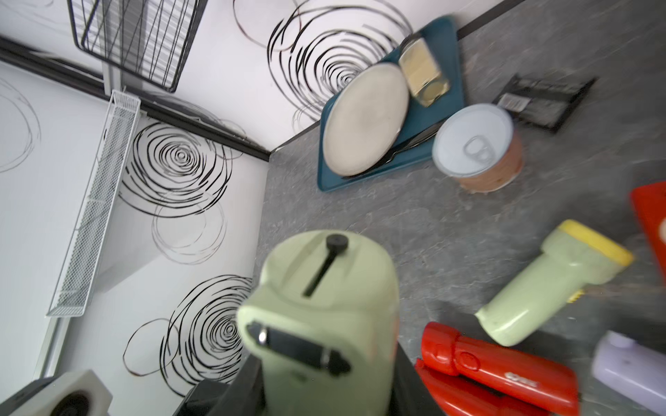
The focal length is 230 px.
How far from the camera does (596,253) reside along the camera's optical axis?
17.8 cm

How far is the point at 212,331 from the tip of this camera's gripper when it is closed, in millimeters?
731

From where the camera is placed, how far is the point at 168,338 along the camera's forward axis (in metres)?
0.61

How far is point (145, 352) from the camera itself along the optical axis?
581 millimetres

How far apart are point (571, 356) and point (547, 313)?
4.6 cm

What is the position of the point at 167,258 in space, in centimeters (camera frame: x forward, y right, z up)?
(63.3, -43.1, -13.1)

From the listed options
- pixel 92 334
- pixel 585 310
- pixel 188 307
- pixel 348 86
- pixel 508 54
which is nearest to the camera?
pixel 585 310

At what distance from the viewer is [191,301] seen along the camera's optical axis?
25.84 inches

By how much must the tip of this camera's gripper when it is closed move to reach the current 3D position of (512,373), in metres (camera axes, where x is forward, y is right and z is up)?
(0.109, 0.164, -0.086)

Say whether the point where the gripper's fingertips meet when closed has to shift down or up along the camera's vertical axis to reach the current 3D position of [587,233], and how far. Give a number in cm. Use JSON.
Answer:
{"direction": "up", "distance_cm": 3.1}

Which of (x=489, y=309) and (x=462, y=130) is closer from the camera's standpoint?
(x=489, y=309)

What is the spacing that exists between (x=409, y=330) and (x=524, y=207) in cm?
19.9

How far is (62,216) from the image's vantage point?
0.52 meters

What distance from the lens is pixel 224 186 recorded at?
748mm

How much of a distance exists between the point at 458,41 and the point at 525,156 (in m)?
0.22

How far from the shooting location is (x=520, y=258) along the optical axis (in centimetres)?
24.6

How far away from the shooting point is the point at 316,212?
53.3 centimetres

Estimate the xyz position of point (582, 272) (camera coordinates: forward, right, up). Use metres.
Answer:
(0.186, 0.205, -0.049)

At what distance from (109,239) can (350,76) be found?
67.2 centimetres

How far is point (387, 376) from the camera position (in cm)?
6.6

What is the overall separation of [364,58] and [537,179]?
1.159 feet

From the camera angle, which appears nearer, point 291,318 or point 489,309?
point 291,318

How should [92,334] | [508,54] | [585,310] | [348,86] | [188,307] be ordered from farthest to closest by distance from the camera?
[188,307]
[92,334]
[348,86]
[508,54]
[585,310]

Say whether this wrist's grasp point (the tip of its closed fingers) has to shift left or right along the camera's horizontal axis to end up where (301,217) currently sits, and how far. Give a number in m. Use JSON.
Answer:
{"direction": "left", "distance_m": 0.062}

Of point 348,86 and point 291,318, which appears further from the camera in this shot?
point 348,86

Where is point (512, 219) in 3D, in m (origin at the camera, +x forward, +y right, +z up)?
(0.257, 0.206, -0.013)

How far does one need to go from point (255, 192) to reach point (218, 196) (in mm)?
125
